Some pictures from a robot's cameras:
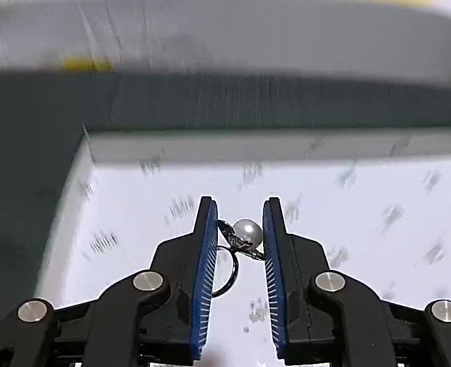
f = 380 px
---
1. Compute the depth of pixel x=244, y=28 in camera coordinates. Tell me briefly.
Along the camera's viewing axis, pixel x=244, y=28 is 402mm out.
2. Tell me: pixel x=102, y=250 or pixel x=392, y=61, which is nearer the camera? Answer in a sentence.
From the camera's viewpoint, the closer of pixel x=102, y=250 and pixel x=392, y=61 is pixel x=102, y=250.
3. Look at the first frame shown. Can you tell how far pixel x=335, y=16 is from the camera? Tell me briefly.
The distance between the lens and pixel x=335, y=16 is 388mm.
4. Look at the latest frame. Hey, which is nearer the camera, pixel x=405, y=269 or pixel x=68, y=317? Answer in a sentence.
Of pixel x=405, y=269 and pixel x=68, y=317, nearest the camera position is pixel x=68, y=317.
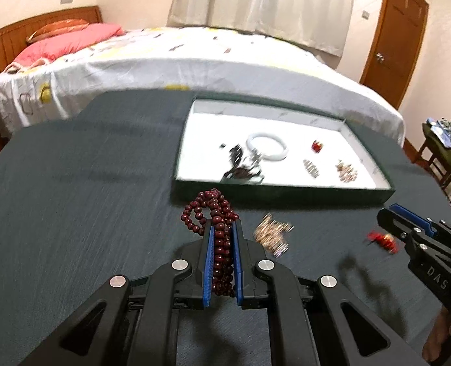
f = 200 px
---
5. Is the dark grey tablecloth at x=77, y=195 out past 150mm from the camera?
yes
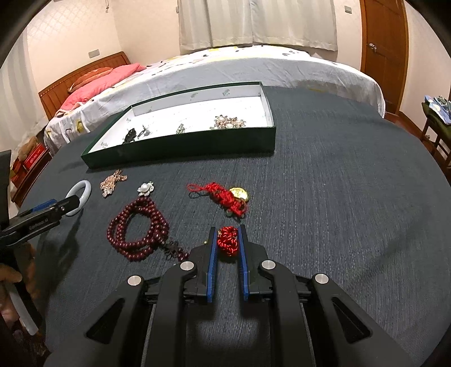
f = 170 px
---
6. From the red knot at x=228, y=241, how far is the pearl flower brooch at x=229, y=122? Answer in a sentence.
The Euclidean distance from the red knot at x=228, y=241 to the pearl flower brooch at x=229, y=122 measures 185mm.
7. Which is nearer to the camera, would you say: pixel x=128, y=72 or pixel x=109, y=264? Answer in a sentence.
Checking pixel x=128, y=72 against pixel x=109, y=264, the one with less depth is pixel x=109, y=264.
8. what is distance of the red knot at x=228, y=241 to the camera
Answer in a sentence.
From the viewpoint of this photo, the red knot at x=228, y=241 is 118mm away.
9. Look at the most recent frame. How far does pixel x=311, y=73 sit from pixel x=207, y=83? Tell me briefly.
The distance from pixel x=207, y=83 to pixel x=311, y=73 is 326mm.
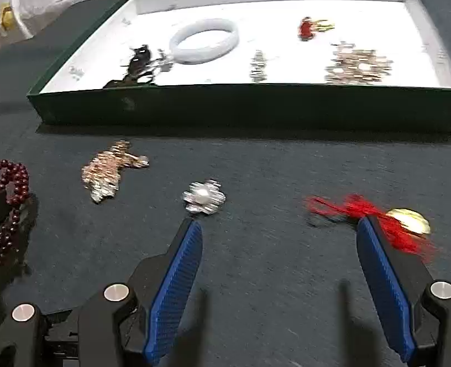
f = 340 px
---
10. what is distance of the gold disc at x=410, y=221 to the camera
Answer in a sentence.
Measured from the camera, the gold disc at x=410, y=221 is 143mm away.
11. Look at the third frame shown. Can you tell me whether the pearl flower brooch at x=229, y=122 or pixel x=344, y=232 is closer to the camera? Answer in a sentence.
Between pixel x=344, y=232 and the pearl flower brooch at x=229, y=122, the nearer to the camera turns out to be pixel x=344, y=232.
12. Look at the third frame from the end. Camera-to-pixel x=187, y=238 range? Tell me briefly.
Looking through the camera, pixel x=187, y=238 is about 190mm away.
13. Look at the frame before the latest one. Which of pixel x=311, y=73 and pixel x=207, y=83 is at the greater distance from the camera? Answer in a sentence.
Of pixel x=311, y=73 and pixel x=207, y=83, the one with the larger depth is pixel x=207, y=83.
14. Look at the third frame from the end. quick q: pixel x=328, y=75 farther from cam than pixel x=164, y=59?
yes
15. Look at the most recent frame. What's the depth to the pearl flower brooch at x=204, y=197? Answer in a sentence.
The estimated depth of the pearl flower brooch at x=204, y=197 from the camera is 183mm.
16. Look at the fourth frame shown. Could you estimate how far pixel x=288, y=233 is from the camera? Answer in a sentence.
From the look of it, pixel x=288, y=233 is 165mm from the camera.
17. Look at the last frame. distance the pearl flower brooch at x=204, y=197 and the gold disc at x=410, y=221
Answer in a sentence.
The straight-line distance between the pearl flower brooch at x=204, y=197 and the gold disc at x=410, y=221 is 106mm.
